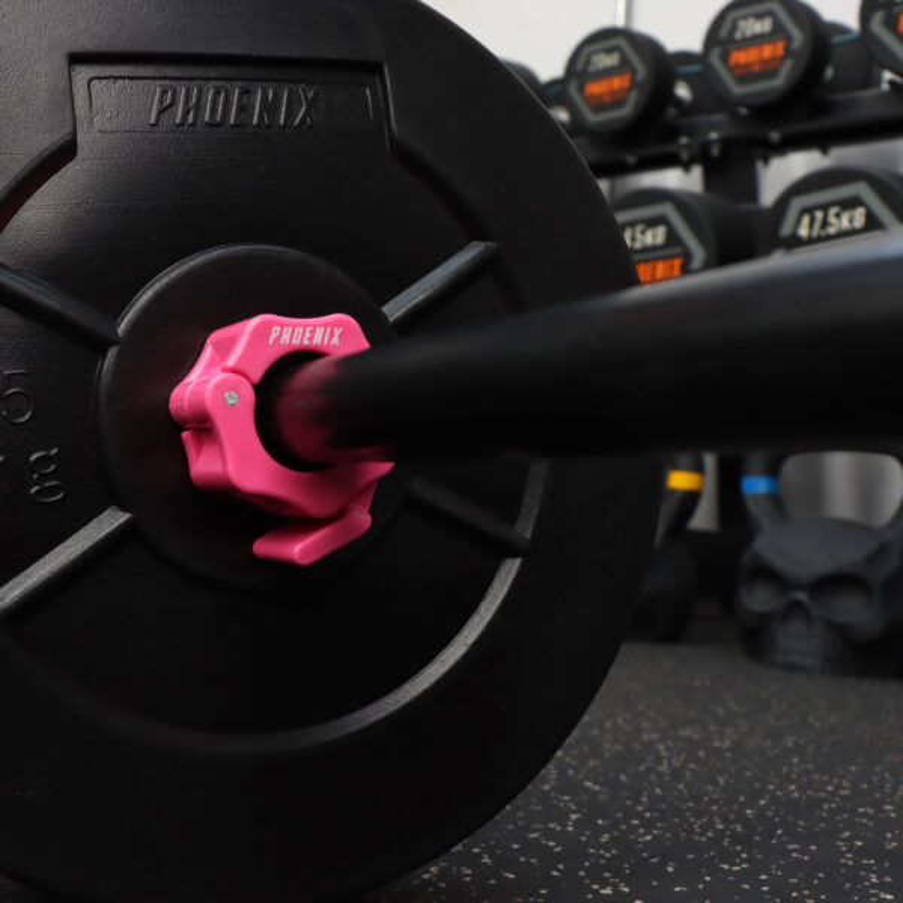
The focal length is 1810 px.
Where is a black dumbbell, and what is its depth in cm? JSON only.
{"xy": [684, 232], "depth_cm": 229.2}
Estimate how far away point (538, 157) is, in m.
1.272
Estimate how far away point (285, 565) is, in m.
1.210
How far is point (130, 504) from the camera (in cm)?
118.7
